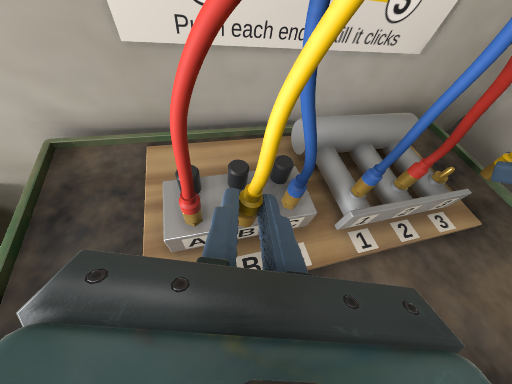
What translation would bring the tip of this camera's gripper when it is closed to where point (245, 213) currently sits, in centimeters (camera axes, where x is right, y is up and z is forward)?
(-0.2, -0.7, -1.1)

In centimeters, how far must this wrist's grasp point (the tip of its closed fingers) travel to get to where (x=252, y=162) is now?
14.7

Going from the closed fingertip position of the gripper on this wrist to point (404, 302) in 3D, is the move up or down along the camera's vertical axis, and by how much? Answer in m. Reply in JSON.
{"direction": "down", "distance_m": 0.028}

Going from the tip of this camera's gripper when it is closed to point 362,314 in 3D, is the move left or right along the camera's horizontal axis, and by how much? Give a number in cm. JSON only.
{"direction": "right", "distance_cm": 3.6}

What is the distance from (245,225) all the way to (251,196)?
0.108 ft

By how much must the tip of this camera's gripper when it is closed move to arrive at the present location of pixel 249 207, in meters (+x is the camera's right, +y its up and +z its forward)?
(0.001, -0.002, -0.017)

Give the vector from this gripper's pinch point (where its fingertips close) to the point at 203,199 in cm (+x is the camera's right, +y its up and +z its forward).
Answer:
(-4.9, 0.0, 5.5)

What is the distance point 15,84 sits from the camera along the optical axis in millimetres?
228

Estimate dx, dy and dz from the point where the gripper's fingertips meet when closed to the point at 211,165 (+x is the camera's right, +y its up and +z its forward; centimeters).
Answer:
(-5.6, 4.4, 12.5)

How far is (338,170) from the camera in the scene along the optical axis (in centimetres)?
26.2

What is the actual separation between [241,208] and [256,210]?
1.1 centimetres

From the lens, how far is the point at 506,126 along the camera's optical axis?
43.7cm

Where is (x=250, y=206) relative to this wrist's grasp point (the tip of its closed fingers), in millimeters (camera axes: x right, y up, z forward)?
(2, -2, -16)

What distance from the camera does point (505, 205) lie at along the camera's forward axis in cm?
33.0

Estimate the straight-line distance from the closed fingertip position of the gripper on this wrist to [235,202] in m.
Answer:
0.026

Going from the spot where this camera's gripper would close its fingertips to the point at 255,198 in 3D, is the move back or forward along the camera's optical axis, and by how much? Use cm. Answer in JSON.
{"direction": "back", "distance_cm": 2.0}

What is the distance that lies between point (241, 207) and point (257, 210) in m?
0.011

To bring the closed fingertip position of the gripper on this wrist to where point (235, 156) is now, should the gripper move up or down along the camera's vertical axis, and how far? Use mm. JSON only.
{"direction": "up", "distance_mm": 59}

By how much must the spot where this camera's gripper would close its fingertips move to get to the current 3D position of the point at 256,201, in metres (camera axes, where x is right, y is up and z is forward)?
(0.006, 0.002, -0.017)

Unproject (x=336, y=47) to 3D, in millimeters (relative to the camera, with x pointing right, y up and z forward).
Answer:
(111, 200, 279)
